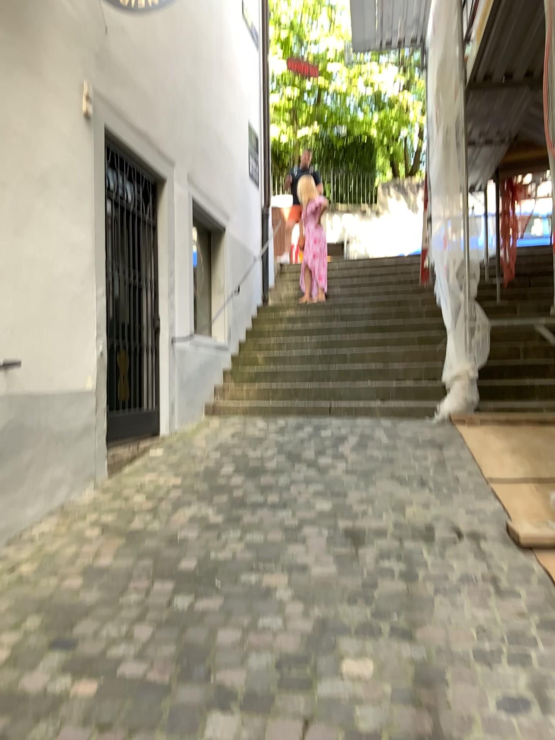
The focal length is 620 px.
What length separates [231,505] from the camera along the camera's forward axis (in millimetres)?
3330

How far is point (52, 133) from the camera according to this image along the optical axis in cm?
339

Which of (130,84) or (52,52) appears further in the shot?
(130,84)

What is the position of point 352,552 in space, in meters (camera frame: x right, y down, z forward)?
(0.32, 0.80, 2.66)

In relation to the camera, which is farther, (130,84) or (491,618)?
(130,84)

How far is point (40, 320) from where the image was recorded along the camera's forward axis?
128 inches

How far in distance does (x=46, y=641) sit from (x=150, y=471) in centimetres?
203

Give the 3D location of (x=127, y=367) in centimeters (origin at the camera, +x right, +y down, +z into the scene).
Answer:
(-110, -1, 448)

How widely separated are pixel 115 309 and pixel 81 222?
77 centimetres

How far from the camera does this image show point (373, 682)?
1.78 m

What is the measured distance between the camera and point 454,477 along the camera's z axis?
3.63 m

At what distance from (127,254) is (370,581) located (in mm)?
2993

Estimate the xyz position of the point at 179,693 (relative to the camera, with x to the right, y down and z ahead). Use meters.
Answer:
(-0.29, 0.94, 1.78)

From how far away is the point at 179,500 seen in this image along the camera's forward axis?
3.47 m

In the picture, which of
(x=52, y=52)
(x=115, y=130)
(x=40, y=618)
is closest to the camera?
(x=40, y=618)

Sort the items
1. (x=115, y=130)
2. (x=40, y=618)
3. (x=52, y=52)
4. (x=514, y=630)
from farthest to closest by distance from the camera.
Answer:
(x=115, y=130)
(x=52, y=52)
(x=40, y=618)
(x=514, y=630)

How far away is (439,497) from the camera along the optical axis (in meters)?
3.30

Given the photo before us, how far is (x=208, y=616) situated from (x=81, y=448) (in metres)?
1.78

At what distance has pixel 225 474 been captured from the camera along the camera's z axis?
3.94 m

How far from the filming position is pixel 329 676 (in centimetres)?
182

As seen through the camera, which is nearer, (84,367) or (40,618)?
(40,618)

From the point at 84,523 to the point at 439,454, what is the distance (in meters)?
2.31

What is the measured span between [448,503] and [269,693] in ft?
5.64
